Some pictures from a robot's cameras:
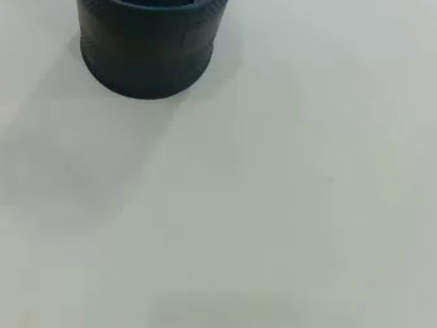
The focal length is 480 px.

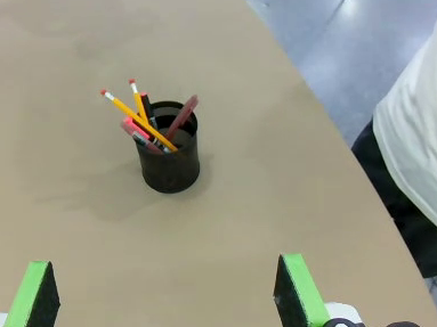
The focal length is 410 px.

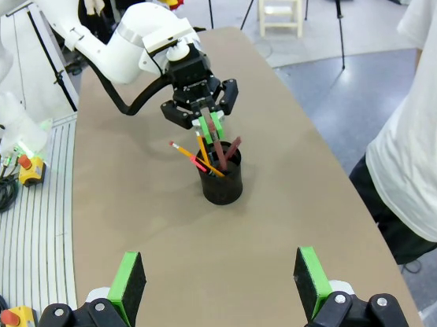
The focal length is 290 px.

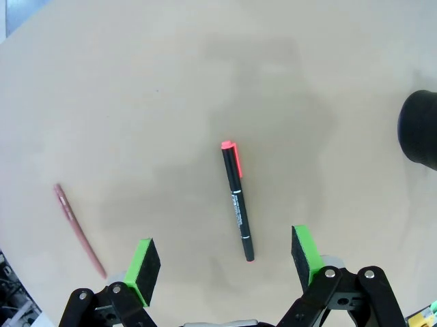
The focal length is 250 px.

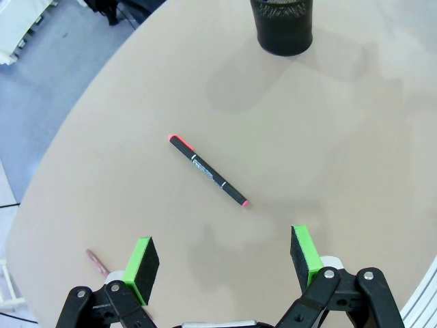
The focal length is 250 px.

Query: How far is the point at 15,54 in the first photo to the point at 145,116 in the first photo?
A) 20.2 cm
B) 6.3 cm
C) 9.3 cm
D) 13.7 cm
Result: C
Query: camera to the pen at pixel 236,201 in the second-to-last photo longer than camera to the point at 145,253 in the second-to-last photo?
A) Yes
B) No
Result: A
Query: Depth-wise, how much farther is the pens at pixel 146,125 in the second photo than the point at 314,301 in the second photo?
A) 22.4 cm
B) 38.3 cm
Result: B
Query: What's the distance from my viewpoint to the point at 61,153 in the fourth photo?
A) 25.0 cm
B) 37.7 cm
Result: A
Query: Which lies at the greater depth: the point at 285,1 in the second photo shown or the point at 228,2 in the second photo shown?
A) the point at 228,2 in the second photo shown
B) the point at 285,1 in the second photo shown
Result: B
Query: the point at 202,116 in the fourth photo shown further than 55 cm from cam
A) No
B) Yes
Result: A
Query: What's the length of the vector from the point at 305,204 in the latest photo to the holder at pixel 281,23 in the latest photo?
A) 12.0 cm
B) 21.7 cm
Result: B
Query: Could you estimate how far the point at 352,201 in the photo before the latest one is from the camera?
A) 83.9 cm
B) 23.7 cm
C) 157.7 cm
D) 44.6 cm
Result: B
